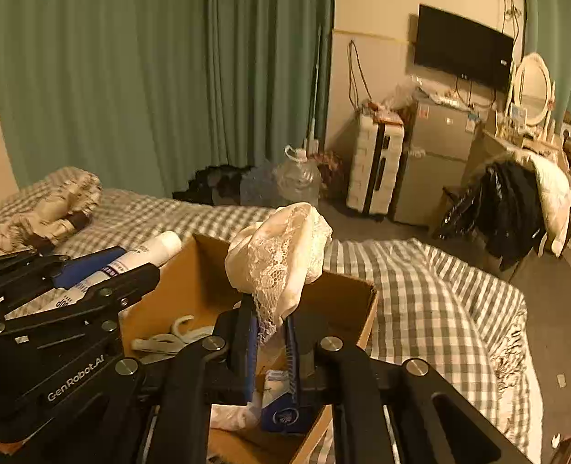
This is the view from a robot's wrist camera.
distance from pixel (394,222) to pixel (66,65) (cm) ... 200.0
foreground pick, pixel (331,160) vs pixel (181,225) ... pixel (181,225)
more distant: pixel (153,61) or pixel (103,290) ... pixel (153,61)
